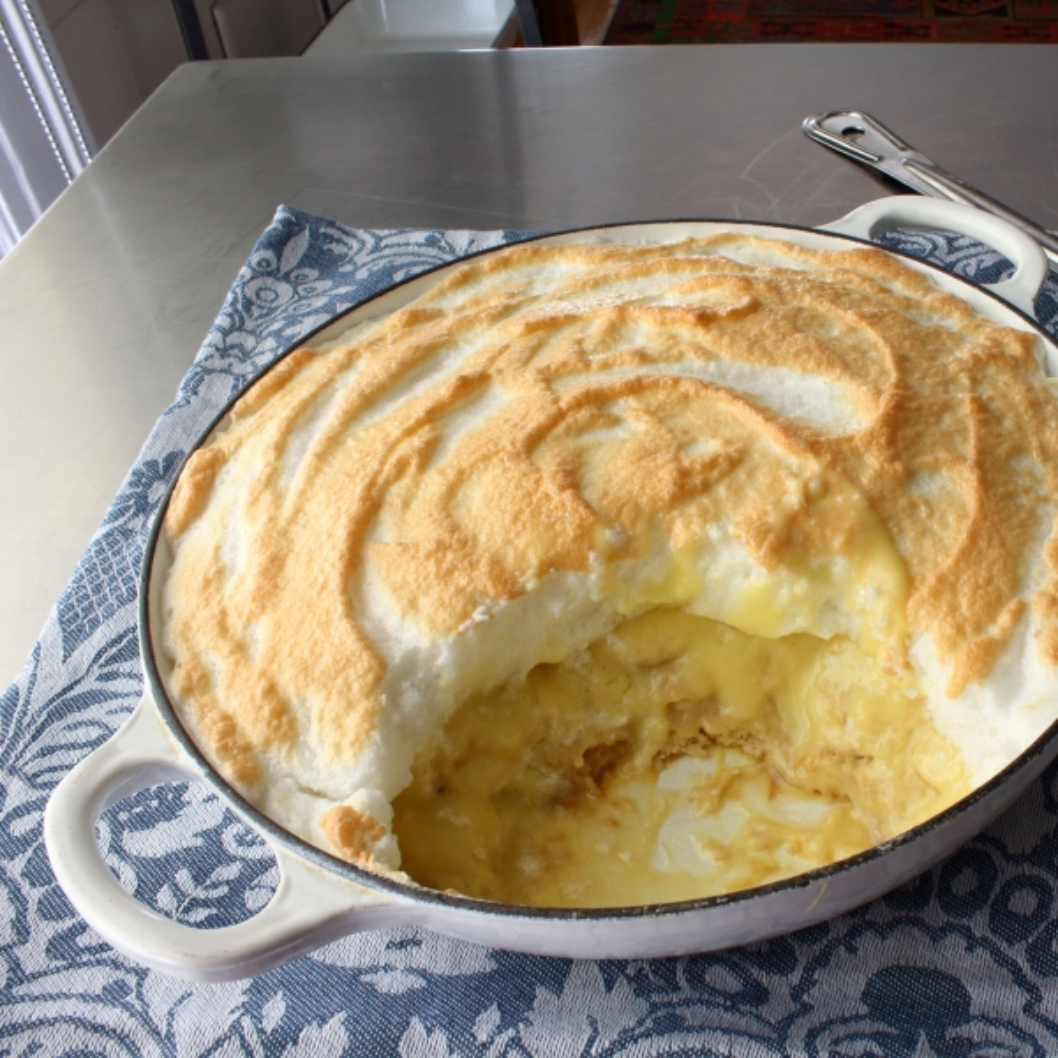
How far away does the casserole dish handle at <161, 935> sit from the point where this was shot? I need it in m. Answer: Roughly 0.454 m.
